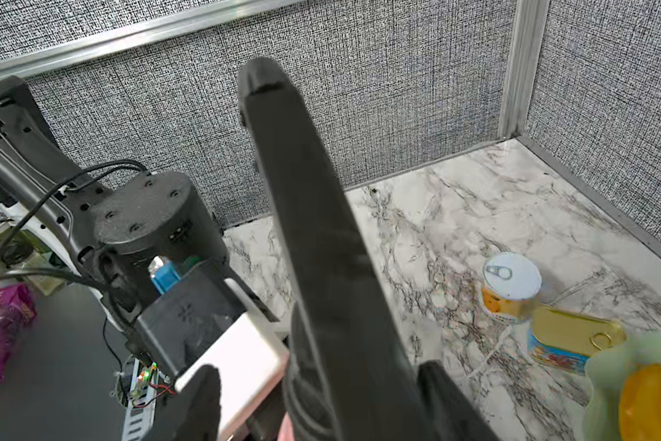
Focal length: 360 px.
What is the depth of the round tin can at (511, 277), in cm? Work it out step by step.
Actual size ≈ 8.9 cm
Edge pixels: (503, 317), (517, 253)
Size in the image = √((517 - 503)² + (317 - 253)²) = 66 px
Depth = focal length × actual size / size in the image = 360 × 8.9 / 66 = 48.5 cm
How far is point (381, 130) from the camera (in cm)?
81.2
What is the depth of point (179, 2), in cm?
59.3
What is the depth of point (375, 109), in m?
0.78
